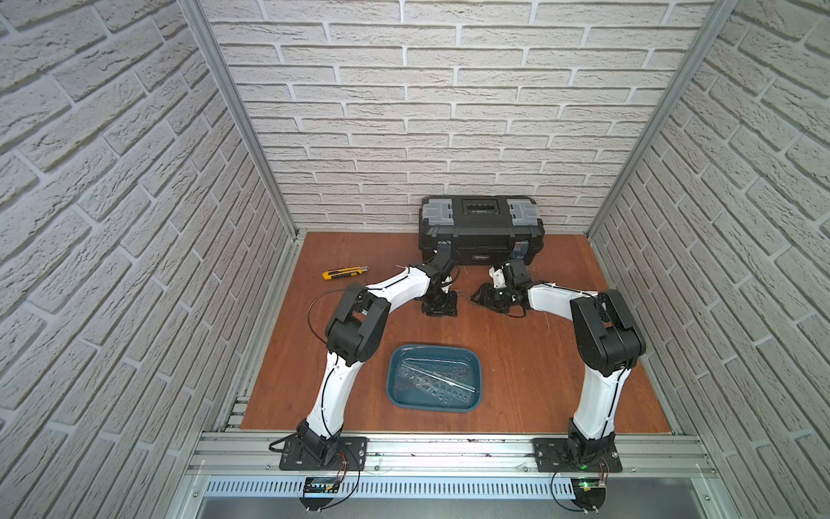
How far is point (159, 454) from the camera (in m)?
0.66
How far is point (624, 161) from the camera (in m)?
1.02
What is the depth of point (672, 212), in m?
0.86
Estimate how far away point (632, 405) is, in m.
0.83
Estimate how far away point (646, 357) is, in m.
0.96
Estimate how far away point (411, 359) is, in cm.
90.3
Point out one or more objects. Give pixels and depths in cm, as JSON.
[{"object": "clear triangular scale ruler", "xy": [441, 388], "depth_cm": 85.4}, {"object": "aluminium front rail", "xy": [387, 456], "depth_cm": 76.2}, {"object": "black plastic toolbox", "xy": [501, 230], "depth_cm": 100.7}, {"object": "teal plastic tray", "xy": [420, 376], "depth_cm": 87.3}, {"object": "yellow utility knife", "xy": [343, 271], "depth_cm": 110.3}]
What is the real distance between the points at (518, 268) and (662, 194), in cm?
48.4
